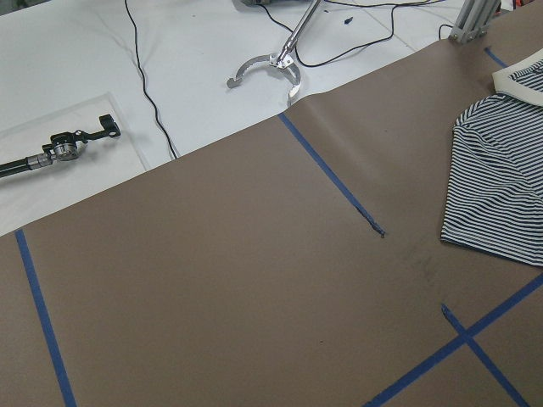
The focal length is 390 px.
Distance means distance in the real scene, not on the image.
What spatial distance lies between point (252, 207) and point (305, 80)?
1.297 ft

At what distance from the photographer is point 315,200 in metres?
0.54

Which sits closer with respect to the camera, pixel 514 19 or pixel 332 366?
pixel 332 366

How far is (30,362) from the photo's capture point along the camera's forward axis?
43.2 cm

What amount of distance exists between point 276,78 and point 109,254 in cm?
50.2

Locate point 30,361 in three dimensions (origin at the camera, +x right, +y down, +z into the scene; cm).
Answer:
(-26.5, 17.1, 43.2)

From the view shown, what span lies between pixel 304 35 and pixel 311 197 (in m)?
0.51

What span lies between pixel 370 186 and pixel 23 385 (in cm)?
47.9

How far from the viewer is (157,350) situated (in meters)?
0.44

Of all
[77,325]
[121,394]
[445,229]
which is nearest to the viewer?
[121,394]

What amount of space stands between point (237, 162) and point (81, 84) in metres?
0.45

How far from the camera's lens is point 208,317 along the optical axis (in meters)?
0.46

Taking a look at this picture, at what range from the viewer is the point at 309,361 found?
43.3 cm

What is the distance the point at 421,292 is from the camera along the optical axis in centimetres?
47.5

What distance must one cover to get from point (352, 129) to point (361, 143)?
3.1 centimetres

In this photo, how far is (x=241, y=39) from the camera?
2.889 feet

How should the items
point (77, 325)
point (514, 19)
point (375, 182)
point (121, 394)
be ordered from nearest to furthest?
point (121, 394) < point (77, 325) < point (375, 182) < point (514, 19)

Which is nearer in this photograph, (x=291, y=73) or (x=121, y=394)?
(x=121, y=394)

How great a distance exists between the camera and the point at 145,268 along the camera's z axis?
48.9 cm

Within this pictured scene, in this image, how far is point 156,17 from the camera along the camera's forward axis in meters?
0.92

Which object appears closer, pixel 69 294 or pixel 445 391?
pixel 445 391

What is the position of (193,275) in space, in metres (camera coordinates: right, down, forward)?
(-0.097, 0.085, 0.485)

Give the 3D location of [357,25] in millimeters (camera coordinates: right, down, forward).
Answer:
(198, -417, 912)
